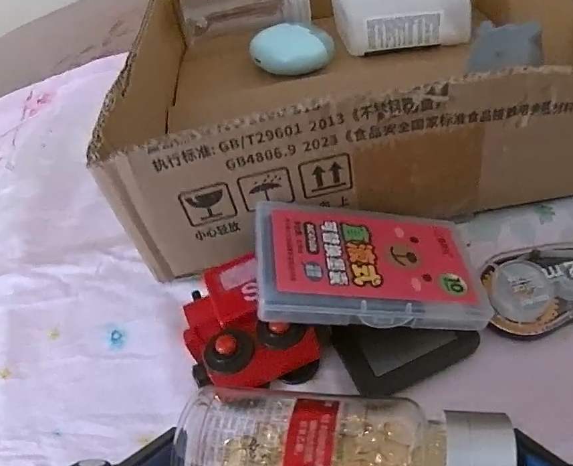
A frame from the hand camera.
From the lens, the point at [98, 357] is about 8.4 inches away.
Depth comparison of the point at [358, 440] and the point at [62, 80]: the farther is the point at [62, 80].
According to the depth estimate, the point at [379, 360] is 7.1 inches from the camera.
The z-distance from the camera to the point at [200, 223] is 8.2 inches.
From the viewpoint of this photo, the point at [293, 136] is 7.2 inches away.
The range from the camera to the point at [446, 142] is 7.5 inches.
